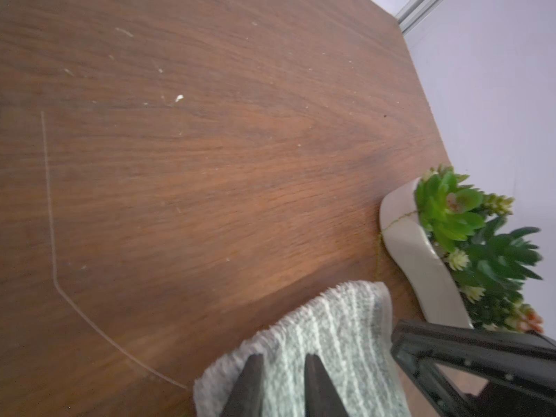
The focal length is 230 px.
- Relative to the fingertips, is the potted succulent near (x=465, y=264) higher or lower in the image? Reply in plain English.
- The potted succulent near (x=465, y=264) is higher in the image.
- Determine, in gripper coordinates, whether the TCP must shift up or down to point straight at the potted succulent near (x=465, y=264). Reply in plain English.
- It's down.
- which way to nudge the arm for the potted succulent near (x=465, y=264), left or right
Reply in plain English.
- Confirmed: right.
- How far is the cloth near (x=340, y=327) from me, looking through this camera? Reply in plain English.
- Estimated at 15.0 centimetres.
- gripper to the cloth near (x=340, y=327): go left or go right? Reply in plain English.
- Right, judging by the image.
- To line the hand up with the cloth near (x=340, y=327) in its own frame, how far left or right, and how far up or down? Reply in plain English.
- Move the gripper 3.8 centimetres right and 3.9 centimetres down.
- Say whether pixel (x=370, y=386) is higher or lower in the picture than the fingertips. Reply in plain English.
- Pixel (x=370, y=386) is lower in the picture.
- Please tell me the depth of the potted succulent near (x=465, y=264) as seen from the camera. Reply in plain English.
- Its depth is about 19.1 centimetres.
